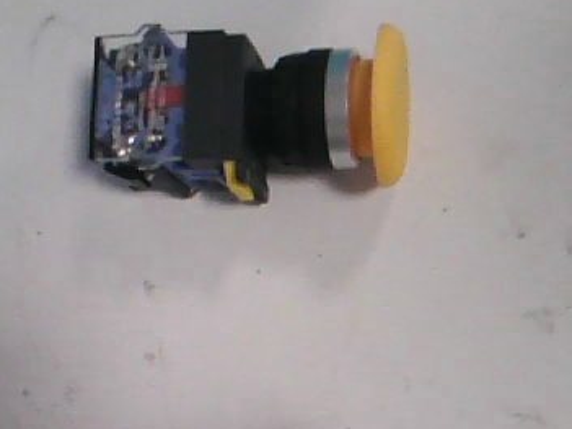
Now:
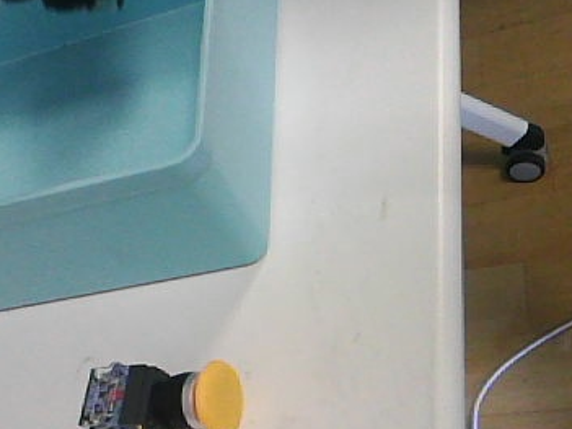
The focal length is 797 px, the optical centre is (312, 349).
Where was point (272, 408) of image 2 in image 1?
[469, 124]
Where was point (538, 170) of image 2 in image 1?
out of view
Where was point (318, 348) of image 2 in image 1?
[553, 3]
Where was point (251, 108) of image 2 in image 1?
out of view
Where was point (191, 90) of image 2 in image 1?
out of view
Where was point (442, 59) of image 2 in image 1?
out of view
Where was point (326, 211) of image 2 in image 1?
out of view
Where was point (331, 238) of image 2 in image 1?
out of view
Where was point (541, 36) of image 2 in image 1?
out of view
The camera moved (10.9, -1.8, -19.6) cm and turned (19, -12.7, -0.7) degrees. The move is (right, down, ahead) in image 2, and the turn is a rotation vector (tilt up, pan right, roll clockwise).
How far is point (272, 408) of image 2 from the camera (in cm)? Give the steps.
Same point in image 1: (469, 124)
Lens distortion: small
Without the rotation = (469, 124) rotated by (-19, 12.7, 0.7) degrees = (657, 392)
Disparity in x = 657 − 272 = 385 px
Pixels from centre = 657 − 312 = 345 px
Depth = (focal length × move right − pixels from centre × move ahead) ÷ disparity = (797 × 10.9 − 345 × (-19.6)) ÷ 385 = (8687.3 − (-6762)) ÷ 385 = 15449.3 ÷ 385 = 40.1 cm
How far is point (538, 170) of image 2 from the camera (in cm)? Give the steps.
Same point in image 1: out of view, so can't triangulate
Estimated depth ≈ 133.7 cm
